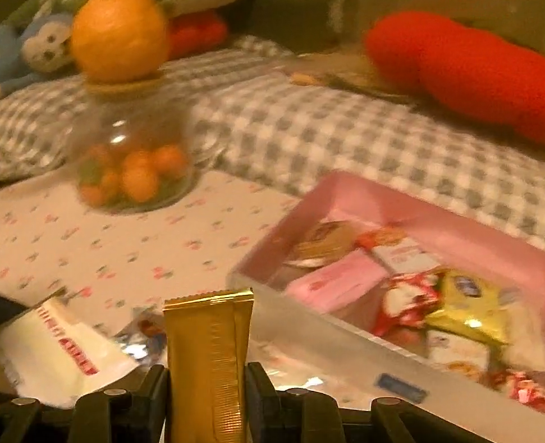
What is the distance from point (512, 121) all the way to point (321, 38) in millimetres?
573

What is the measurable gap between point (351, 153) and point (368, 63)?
225 mm

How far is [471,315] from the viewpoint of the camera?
0.27 metres

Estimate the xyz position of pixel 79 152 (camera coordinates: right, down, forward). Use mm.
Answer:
(-185, -72, 375)

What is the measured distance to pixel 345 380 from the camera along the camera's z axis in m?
0.25

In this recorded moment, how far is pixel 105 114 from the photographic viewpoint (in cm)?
36.7

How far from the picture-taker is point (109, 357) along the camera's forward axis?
18.3cm

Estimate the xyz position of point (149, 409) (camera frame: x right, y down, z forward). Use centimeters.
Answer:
(-2.9, 4.5, 9.1)

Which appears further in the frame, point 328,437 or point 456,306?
point 456,306

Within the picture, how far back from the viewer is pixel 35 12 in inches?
23.81

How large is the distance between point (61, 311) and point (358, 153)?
1.057ft

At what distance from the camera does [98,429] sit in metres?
0.07

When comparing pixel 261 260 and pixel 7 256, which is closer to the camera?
pixel 261 260

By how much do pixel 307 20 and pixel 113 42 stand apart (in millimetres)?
636

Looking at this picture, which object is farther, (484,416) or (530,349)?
(530,349)

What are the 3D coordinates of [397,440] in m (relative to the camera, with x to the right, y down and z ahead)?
(0.026, 0.041, 0.070)

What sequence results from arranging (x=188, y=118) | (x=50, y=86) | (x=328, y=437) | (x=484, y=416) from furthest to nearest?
(x=50, y=86), (x=188, y=118), (x=484, y=416), (x=328, y=437)

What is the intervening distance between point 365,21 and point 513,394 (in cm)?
203.1

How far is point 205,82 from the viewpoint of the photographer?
2.120ft

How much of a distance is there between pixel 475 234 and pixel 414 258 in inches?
3.01

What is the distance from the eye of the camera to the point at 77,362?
17.8 cm

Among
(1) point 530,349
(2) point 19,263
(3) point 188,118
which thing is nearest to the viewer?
(1) point 530,349

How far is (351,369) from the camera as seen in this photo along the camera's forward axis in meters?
0.24
